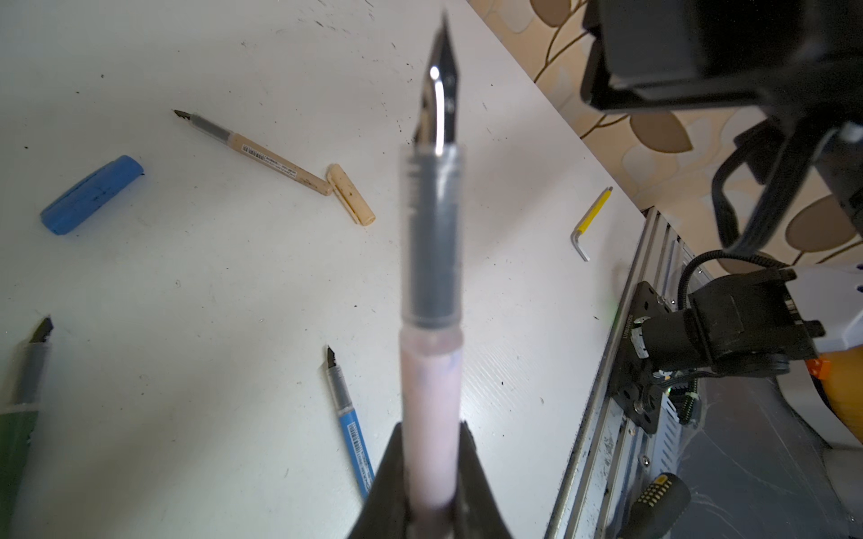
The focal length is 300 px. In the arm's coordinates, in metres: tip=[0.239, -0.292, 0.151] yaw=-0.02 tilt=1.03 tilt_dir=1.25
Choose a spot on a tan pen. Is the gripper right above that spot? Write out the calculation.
Tan pen: pixel (232, 139)
Spot straight below the gripper: (336, 444)
Error right in the image ≈ -0.112 m
Error up in the image ≈ 0.198 m
Image right, in the arm's axes = (cos(yaw), sin(yaw)) = (cos(-0.02), sin(-0.02)) = (1.000, -0.020)
Image up, in the arm's axes = (-sin(yaw), cos(yaw)) = (0.020, 1.000)
Move = error right × image right + error up × image up = -0.112 × (1.000, -0.020) + 0.198 × (0.020, 1.000) = (-0.108, 0.200) m
New position = tip + move = (0.239, -0.292) + (-0.108, 0.200) = (0.131, -0.092) m
Length of the move = √((-0.108)² + 0.200²) = 0.227 m
Lined up (within 0.02 m)? 0.227 ≥ 0.02, so no
